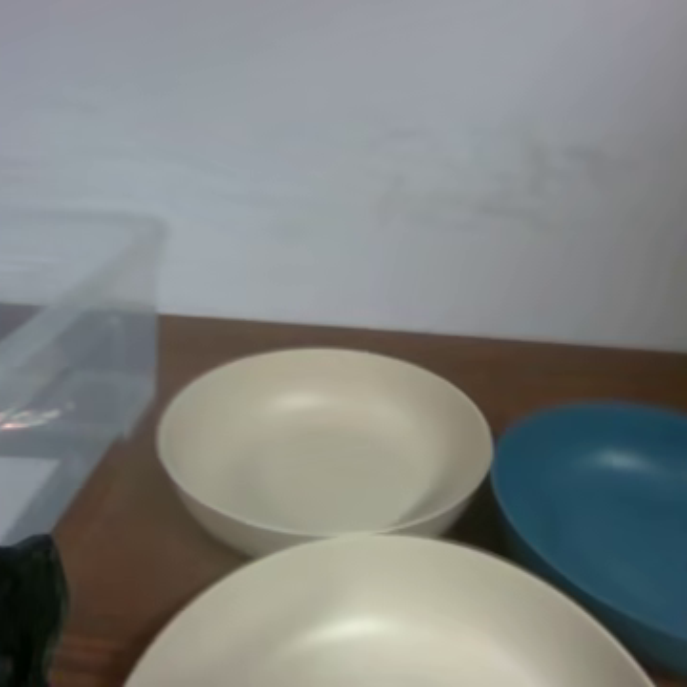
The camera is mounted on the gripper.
With 100 mm more along my pointing direction, would I still be short of the blue bowl located at (621,476)? Yes or no?
Answer: Yes.
hmm, the blue bowl located at (621,476)... left of my hand or right?
Answer: Right.
